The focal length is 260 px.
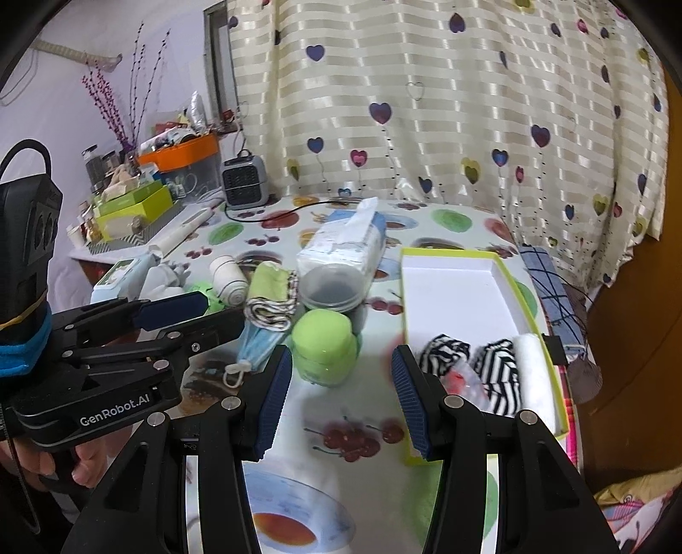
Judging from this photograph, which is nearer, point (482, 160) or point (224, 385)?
point (224, 385)

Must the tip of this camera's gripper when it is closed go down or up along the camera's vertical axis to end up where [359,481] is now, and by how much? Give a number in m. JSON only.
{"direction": "down", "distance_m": 0.122}

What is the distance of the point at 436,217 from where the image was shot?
510mm

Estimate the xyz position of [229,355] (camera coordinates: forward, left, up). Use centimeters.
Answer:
(27.8, 12.7, -8.1)

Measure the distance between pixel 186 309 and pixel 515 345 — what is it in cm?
28.6

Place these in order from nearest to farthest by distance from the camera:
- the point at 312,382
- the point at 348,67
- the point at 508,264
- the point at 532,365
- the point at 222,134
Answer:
the point at 532,365
the point at 312,382
the point at 508,264
the point at 348,67
the point at 222,134

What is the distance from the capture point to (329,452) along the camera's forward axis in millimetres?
192

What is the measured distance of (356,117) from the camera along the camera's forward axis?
1.971 feet

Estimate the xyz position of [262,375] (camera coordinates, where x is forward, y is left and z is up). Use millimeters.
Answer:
(95, 30, -35)

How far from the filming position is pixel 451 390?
19.6 cm

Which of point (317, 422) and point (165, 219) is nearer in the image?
point (317, 422)

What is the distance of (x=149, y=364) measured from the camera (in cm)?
8.2

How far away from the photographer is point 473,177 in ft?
2.013

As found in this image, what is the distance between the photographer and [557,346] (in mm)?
239

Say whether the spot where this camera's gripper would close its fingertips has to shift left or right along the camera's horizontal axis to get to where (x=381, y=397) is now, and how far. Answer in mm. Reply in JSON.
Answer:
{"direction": "right", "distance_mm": 39}

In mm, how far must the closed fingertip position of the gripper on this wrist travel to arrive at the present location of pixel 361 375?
135

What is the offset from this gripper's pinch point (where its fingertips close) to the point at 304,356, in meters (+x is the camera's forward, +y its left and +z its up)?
(0.089, 0.031, -0.024)

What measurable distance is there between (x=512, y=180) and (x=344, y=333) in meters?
0.665

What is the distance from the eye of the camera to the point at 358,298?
0.257 m

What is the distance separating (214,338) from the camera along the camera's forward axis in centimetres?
13.1

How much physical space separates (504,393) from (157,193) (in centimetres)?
90.3

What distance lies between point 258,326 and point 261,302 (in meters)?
0.032

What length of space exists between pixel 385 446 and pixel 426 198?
65.2 centimetres

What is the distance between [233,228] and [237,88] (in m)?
0.419

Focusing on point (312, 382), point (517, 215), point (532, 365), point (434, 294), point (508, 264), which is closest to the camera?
point (532, 365)

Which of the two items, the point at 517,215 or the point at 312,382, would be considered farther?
the point at 517,215

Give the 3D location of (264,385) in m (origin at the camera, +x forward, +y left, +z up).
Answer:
(0.089, 0.027, -0.036)
